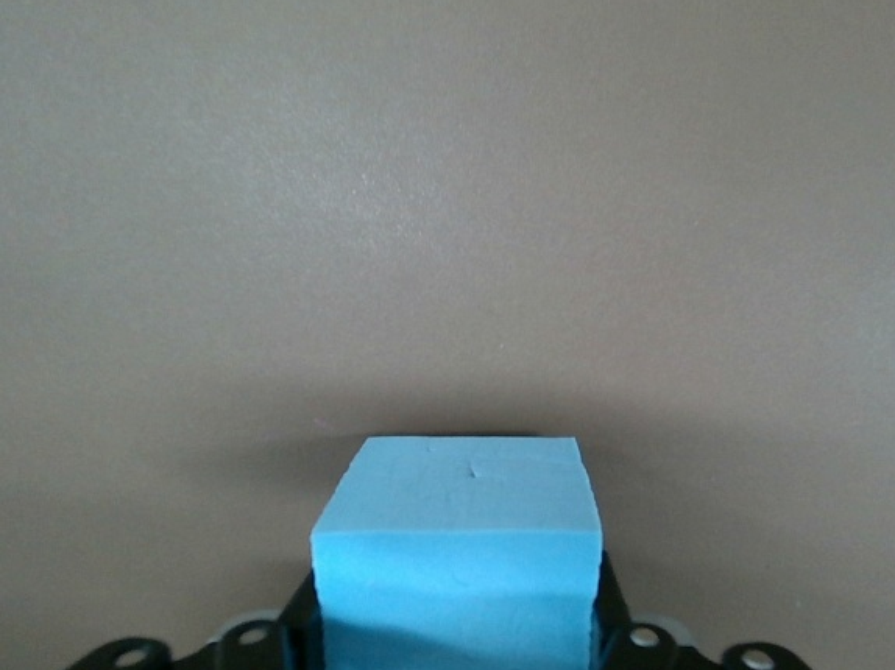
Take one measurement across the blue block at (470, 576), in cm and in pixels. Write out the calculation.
Real size ≈ 5.8 cm
Endpoints: (315, 576), (597, 576)
Apparent size = 597 - 315 = 282 px
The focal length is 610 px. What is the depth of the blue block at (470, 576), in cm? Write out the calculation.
Distance = focal length · real size / apparent size = 610 · 5.8 / 282 = 12.5 cm
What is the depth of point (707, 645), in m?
0.19
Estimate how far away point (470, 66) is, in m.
0.17
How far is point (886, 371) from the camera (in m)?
0.18
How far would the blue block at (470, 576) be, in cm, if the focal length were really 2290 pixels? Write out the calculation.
Distance = focal length · real size / apparent size = 2290 · 5.8 / 282 = 47.1 cm
